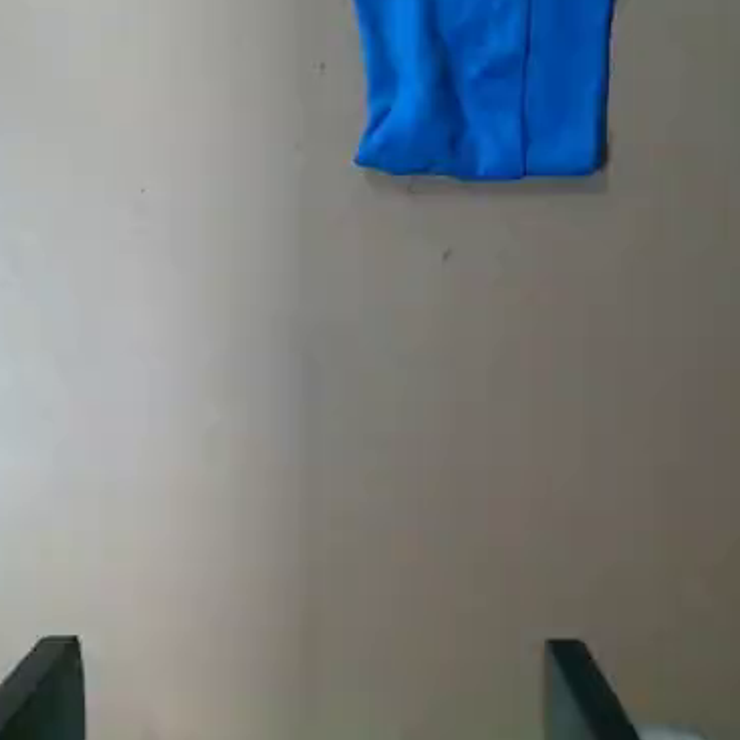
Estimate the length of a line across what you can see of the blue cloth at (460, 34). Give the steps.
Real size ≈ 16.8 cm
Endpoints: (361, 36), (609, 31)
Size in pixels = √((609 − 361)² + (36 − 31)²) = 248 px
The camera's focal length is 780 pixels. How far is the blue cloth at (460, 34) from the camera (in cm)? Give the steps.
Depth = focal length × real size / size in pixels = 780 × 16.8 / 248 = 52.8 cm
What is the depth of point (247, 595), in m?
0.64
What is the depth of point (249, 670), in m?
0.66
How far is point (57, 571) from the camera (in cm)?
63.8
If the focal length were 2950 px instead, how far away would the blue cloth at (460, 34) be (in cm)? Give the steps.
Depth = focal length × real size / size in pixels = 2950 × 16.8 / 248 = 199.8 cm
